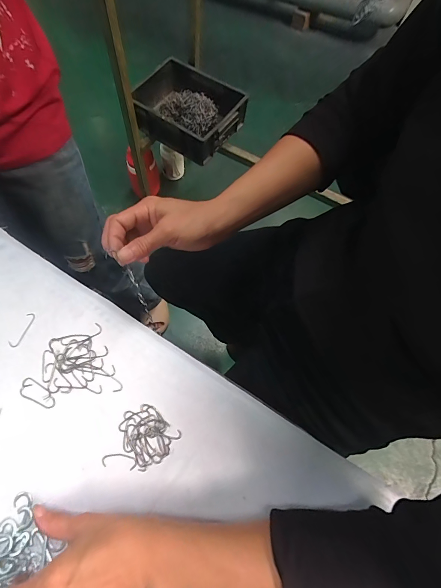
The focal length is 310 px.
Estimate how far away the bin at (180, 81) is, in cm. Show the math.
Opposite edges: (136, 86), (232, 135)
True size ≈ 37.1 cm
Apparent size = sqrt((232 - 136)^2 + (135 - 86)^2) = 108 px
Depth = focal length * true size / apparent size = 310 * 37.1 / 108 = 106.5 cm
